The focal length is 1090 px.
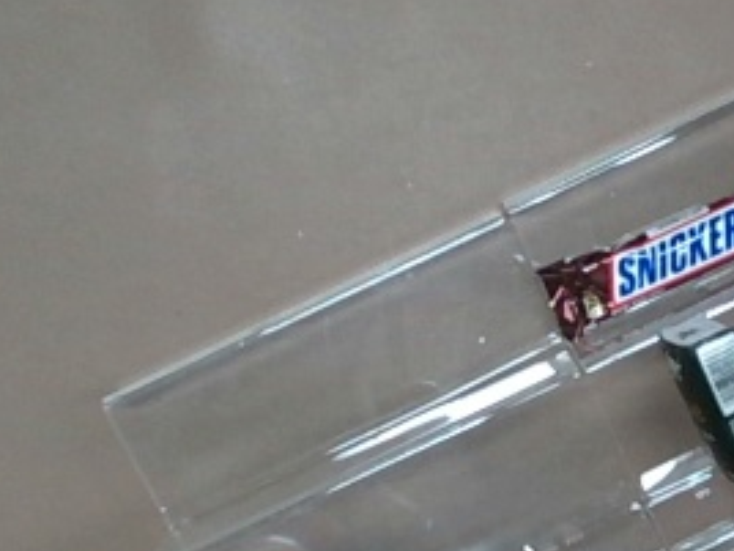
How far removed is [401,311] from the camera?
0.573 m

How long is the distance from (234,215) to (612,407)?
0.725 feet

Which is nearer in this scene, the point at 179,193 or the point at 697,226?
the point at 697,226

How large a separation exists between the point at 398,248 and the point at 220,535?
170 mm

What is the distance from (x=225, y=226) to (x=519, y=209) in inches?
5.94

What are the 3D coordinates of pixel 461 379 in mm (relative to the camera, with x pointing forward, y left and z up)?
(571, -49, -55)

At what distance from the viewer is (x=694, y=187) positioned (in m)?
0.557

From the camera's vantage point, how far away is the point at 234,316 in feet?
1.914

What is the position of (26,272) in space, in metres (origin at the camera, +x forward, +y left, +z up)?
(0.595, 0.169, 0.000)

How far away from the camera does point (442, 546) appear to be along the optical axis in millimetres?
578

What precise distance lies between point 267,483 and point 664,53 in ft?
1.007

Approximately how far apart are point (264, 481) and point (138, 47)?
0.749 ft

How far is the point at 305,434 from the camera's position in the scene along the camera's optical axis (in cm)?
58.0

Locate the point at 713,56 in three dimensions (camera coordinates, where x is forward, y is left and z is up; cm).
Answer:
(55.8, -18.0, 11.5)

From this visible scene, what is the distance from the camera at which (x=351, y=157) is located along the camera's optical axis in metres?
0.577

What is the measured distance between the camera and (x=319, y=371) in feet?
1.896

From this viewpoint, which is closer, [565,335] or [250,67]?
[565,335]

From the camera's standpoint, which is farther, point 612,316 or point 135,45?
point 135,45

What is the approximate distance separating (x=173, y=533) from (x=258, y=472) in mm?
54

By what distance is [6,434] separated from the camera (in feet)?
1.966

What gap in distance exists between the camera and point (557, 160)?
0.567 metres
